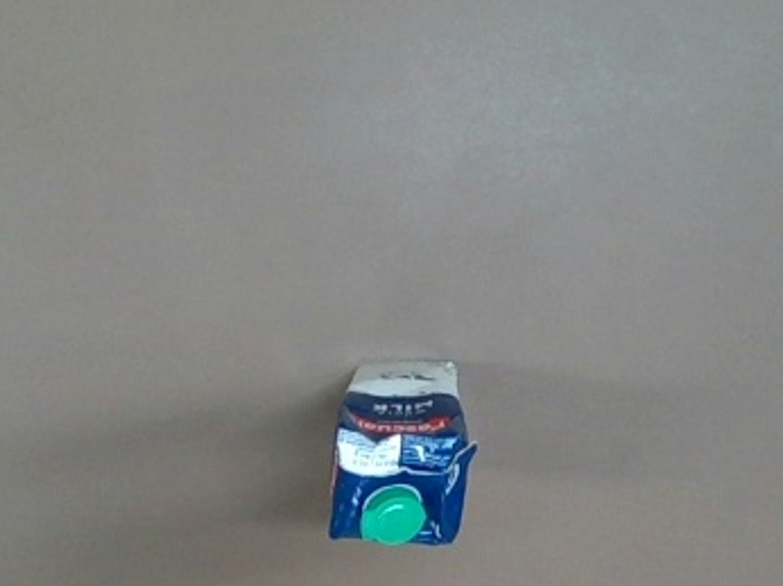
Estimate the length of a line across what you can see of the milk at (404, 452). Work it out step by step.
Real size ≈ 7.5 cm
Edges: (333, 448), (473, 456)
Size in pixels = sqrt((473 - 333)^2 + (456 - 448)^2) = 140 px
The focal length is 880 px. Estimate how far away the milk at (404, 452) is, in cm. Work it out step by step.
Depth = focal length * real size / size in pixels = 880 * 7.5 / 140 = 47.1 cm
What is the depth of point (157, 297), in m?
0.64
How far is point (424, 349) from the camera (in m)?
0.65
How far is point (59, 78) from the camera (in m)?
0.61
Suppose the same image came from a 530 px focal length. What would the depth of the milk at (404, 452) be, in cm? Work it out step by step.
Depth = focal length * real size / size in pixels = 530 * 7.5 / 140 = 28.4 cm
